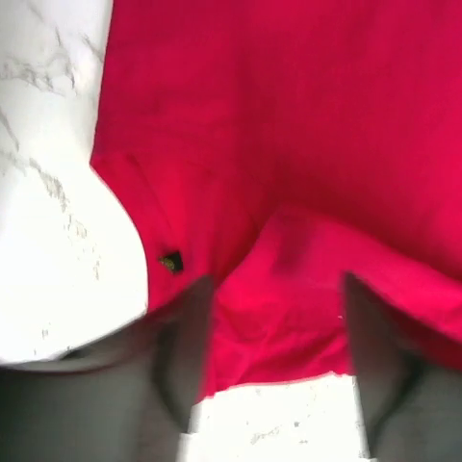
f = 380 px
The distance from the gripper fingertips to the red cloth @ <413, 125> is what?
approximately 5.6 in
